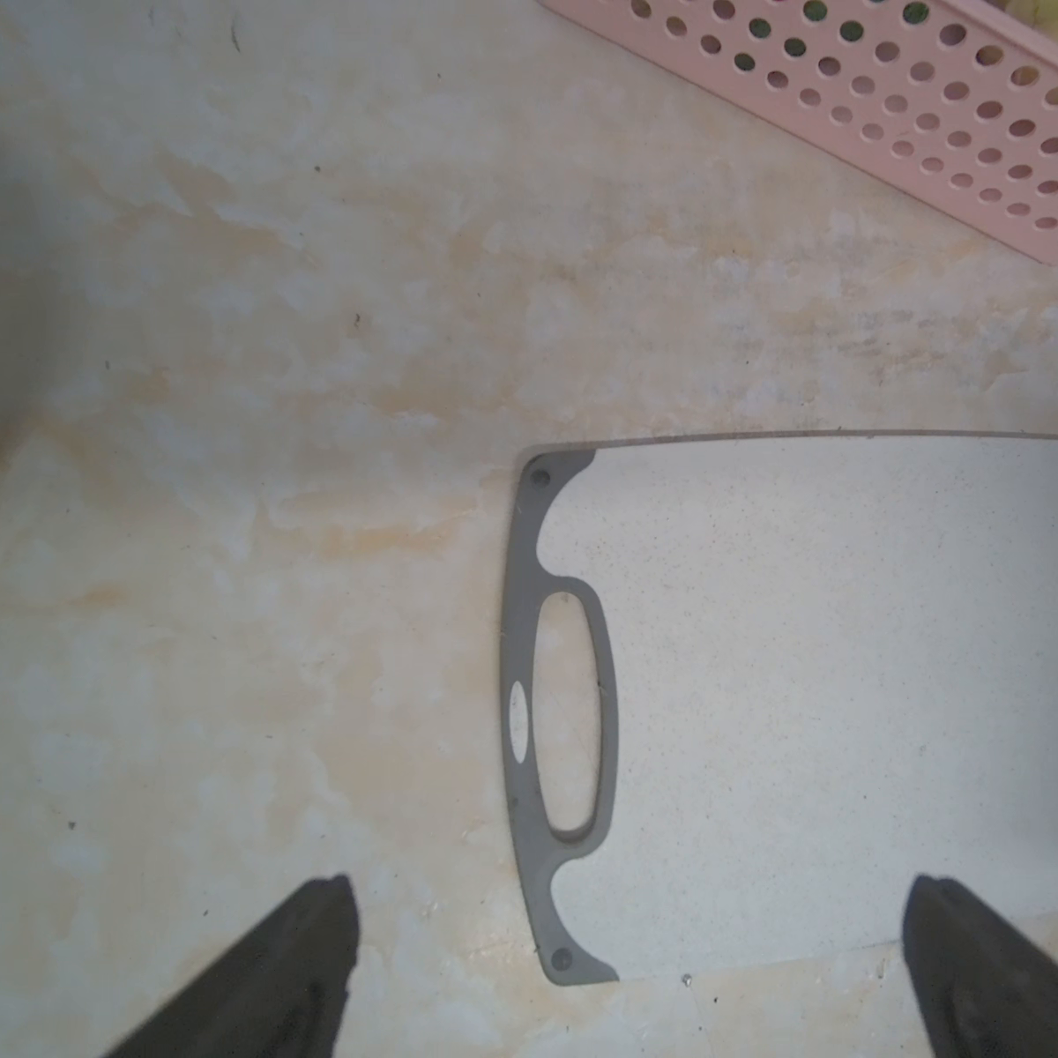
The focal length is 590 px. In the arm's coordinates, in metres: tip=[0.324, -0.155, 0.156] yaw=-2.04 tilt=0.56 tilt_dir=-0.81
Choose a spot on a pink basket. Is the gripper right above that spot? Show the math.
Pink basket: at (982, 138)
Where the gripper would land: (529, 703)
Error right in the picture ≈ 0.167 m
Error up in the picture ≈ 0.202 m
Picture right, in the arm's axes = (cos(yaw), sin(yaw)) = (cos(-2.04), sin(-2.04)) = (-0.452, -0.892)
Picture up, in the arm's axes = (-sin(yaw), cos(yaw)) = (0.892, -0.452)
Move = error right * picture right + error up * picture up = 0.167 * (-0.452, -0.892) + 0.202 * (0.892, -0.452) = (0.105, -0.240) m
New position = tip + move = (0.324, -0.155) + (0.105, -0.240) = (0.429, -0.395) m
Length of the move = sqrt(0.105^2 + (-0.240)^2) = 0.262 m
Lined up (within 0.02 m)? 0.262 >= 0.02, so no
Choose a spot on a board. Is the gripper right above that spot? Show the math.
Board: at (891, 687)
Where the gripper would land: (529, 703)
Error right in the picture ≈ 0.159 m
Error up in the picture ≈ 0.001 m
Picture right, in the arm's axes = (cos(yaw), sin(yaw)) = (cos(-2.04), sin(-2.04)) = (-0.452, -0.892)
Picture up, in the arm's axes = (-sin(yaw), cos(yaw)) = (0.892, -0.452)
Move = error right * picture right + error up * picture up = 0.159 * (-0.452, -0.892) + 0.001 * (0.892, -0.452) = (-0.071, -0.142) m
New position = tip + move = (0.324, -0.155) + (-0.071, -0.142) = (0.253, -0.297) m
Length of the move = sqrt((-0.071)^2 + (-0.142)^2) = 0.159 m
Lined up (within 0.02 m)? 0.159 >= 0.02, so no
